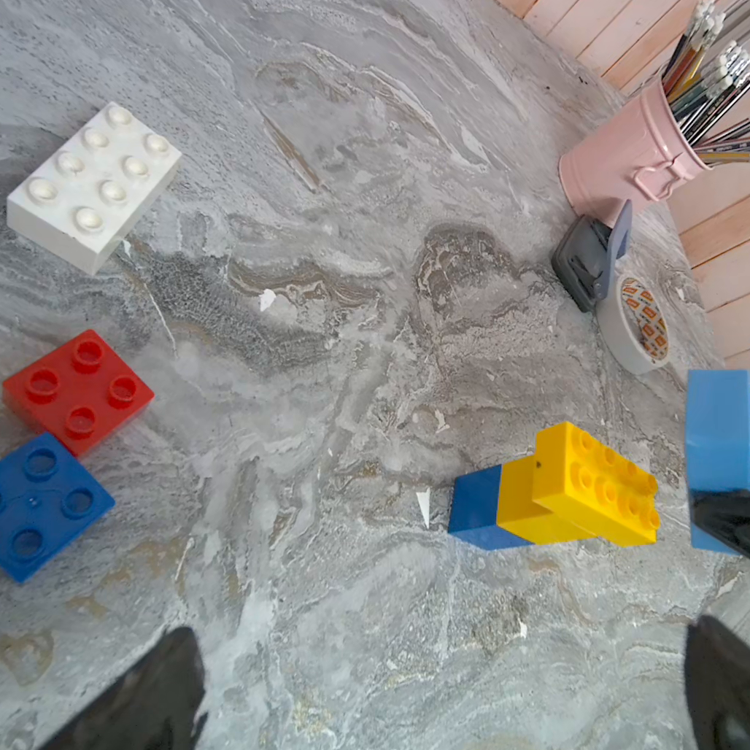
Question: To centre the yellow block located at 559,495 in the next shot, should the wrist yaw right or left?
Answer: right

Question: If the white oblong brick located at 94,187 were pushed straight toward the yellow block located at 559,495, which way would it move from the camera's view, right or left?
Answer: right

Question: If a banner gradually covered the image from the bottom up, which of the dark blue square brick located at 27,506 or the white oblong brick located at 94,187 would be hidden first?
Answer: the dark blue square brick

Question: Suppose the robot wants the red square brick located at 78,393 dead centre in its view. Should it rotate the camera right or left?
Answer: left

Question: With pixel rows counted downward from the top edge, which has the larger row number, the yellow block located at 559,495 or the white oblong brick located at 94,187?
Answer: the yellow block

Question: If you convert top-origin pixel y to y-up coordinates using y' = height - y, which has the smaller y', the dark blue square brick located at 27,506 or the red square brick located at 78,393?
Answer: the dark blue square brick

